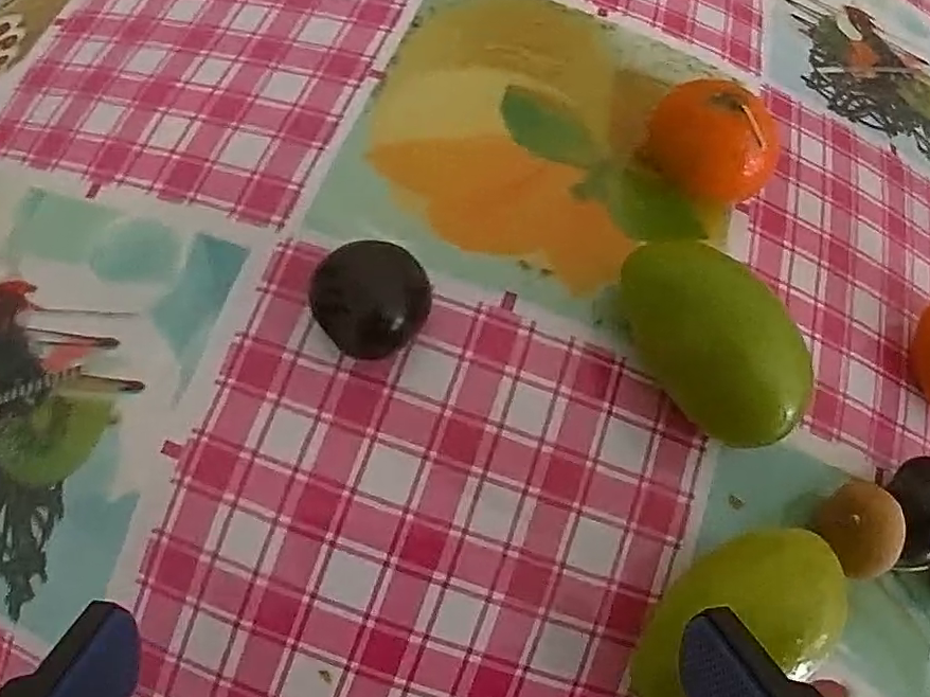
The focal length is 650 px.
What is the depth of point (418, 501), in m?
0.148
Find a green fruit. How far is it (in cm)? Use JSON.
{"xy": [754, 604], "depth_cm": 11.4}
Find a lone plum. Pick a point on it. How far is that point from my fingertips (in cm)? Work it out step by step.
Where the fingertips would meet: pixel (402, 584), depth ≈ 13.1 cm
Lone plum: pixel (370, 297), depth ≈ 13.7 cm
Forward = object depth − fingertip depth = 13.7 − 13.1 = 0.6 cm
Right of the fingertips ≈ -0.7 cm
Down from the fingertips ≈ -6.0 cm
Total distance = √(forward² + right² + down²) = √(0.6² + (-0.7)² + (-6.0)²) = 6.1 cm
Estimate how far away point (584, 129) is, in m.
0.172
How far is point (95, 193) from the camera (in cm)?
16.5
